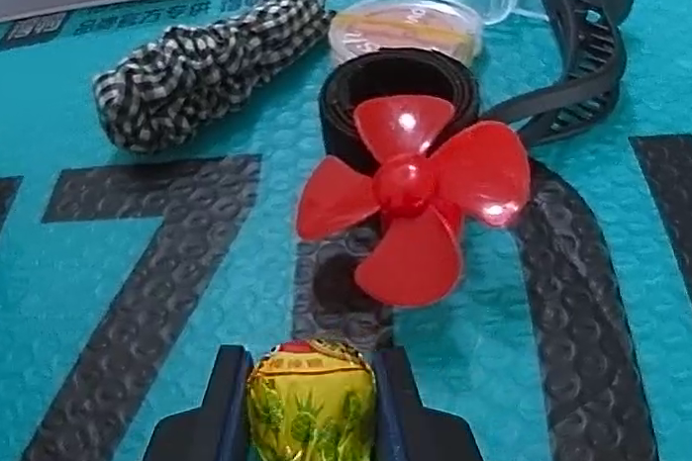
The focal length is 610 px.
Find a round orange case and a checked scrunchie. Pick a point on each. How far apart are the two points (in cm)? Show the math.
Round orange case: pixel (410, 23), depth ≈ 20.0 cm
Checked scrunchie: pixel (207, 72), depth ≈ 18.0 cm
Offset in the image plane ≈ 6.9 cm
Depth offset = 20.0 - 18.0 = 2.0 cm
Distance = √(offset in the image plane² + depth offset²) = √(6.9² + 2.0²) = 7.2 cm
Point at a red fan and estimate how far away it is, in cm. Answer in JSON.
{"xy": [410, 201], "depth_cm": 13.1}
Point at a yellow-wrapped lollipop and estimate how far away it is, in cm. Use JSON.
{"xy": [311, 414], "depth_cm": 9.7}
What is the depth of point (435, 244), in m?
0.125
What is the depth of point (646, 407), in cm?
11.6
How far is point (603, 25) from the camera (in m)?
0.177
